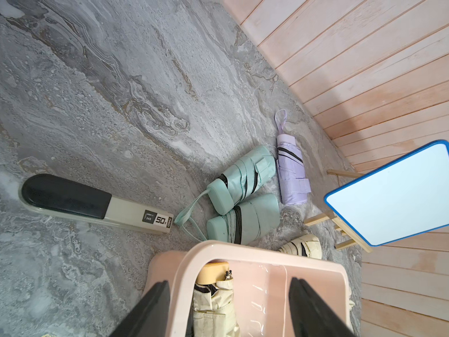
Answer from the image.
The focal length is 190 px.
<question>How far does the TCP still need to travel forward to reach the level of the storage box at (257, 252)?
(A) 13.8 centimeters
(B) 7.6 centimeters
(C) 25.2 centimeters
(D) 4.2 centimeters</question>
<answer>B</answer>
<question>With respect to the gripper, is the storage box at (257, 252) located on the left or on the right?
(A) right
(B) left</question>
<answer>A</answer>
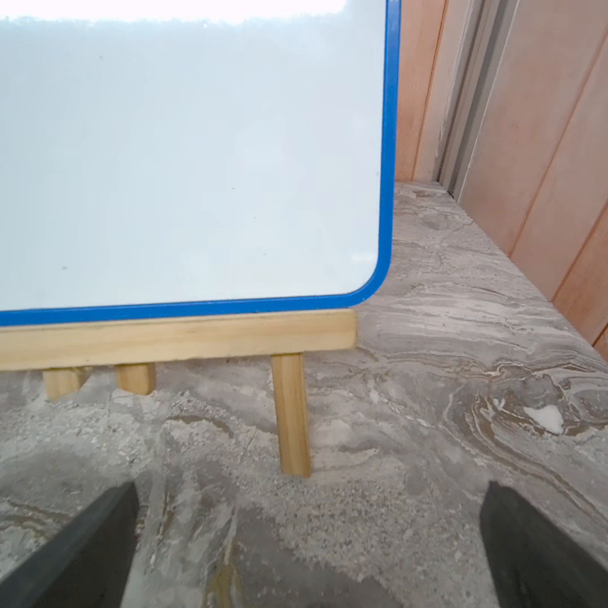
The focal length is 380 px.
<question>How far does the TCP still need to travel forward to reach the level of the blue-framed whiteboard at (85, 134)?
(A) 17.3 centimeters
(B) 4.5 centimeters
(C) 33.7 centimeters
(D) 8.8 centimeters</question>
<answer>D</answer>
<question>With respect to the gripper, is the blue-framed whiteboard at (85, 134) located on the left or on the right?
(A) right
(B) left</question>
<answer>B</answer>
